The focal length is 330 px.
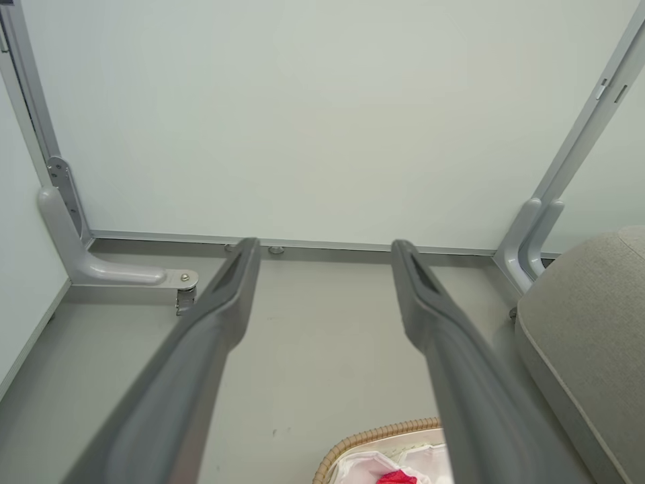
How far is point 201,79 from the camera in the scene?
0.546m

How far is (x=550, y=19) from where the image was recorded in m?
0.551

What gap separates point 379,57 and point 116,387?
670 mm

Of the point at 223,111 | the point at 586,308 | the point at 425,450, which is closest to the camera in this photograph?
the point at 425,450

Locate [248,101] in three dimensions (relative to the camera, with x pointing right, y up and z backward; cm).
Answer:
(-12.7, 24.3, -57.5)

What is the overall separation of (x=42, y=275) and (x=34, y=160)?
169 millimetres

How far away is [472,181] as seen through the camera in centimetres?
72.2

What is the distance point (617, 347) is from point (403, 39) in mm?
551

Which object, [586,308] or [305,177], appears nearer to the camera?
[586,308]

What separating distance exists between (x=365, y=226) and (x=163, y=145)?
444 mm

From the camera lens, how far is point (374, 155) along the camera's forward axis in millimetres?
662

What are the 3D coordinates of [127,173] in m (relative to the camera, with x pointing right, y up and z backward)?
(-0.372, 0.132, -0.623)

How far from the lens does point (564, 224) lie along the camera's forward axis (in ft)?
2.692

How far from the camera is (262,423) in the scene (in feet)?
1.555

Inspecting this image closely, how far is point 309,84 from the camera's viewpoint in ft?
1.875

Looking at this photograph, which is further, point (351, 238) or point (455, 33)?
point (351, 238)

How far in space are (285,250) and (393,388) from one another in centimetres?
39.9

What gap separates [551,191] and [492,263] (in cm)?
22.8

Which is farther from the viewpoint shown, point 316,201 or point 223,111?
point 316,201

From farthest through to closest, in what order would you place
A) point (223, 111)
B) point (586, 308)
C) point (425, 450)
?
point (223, 111) > point (586, 308) > point (425, 450)

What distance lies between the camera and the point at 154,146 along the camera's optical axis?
1.969ft

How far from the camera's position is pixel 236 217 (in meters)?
0.714

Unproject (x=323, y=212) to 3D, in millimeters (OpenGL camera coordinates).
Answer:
(2, 64, -730)
